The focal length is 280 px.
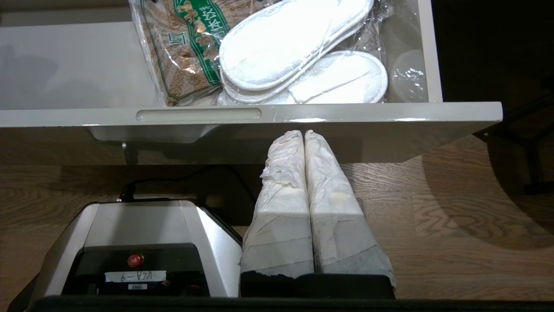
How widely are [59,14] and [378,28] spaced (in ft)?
1.991

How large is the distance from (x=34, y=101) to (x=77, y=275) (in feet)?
1.197

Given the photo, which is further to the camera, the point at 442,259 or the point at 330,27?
the point at 442,259

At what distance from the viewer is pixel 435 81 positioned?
12.28 inches

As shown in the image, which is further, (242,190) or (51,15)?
(242,190)

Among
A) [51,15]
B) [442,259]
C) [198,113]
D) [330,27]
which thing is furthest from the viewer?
[442,259]

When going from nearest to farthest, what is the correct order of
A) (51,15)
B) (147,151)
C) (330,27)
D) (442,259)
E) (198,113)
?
1. (198,113)
2. (147,151)
3. (330,27)
4. (51,15)
5. (442,259)

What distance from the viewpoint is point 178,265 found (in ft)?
1.904

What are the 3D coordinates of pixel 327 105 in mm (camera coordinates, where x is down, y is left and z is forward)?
(-47, -45, 257)

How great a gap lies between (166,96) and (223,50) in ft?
0.443

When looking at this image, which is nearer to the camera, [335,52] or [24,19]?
[335,52]

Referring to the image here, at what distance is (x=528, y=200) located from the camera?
2.753 feet

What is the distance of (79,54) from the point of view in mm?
522

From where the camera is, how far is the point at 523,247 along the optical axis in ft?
2.701

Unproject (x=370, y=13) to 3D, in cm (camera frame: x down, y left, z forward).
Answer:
(-22.4, -14.4, 43.2)

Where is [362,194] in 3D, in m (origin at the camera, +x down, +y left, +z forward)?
(0.112, -0.251, 0.827)

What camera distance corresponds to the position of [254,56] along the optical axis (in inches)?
16.48

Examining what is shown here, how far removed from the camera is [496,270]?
0.805 m

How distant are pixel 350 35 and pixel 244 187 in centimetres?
54.9

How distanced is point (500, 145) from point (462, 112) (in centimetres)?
79.4

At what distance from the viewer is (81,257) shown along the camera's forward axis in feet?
1.942

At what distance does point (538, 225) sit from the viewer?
836mm

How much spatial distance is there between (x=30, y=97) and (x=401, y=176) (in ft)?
2.957
